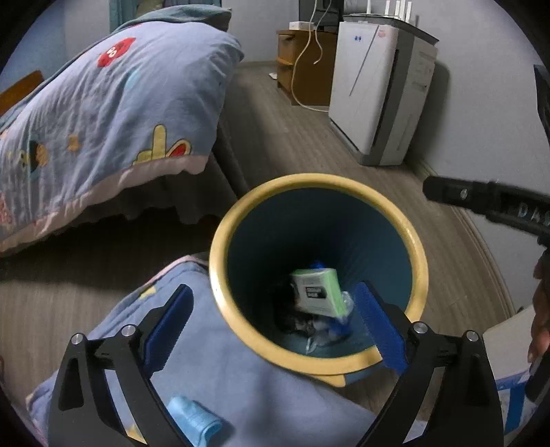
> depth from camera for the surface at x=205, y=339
Looks like 188mm.
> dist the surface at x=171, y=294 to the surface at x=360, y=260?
Looks like 306mm.
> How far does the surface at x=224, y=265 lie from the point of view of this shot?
Approximately 216mm.
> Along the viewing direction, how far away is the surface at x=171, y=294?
215mm, roughly.
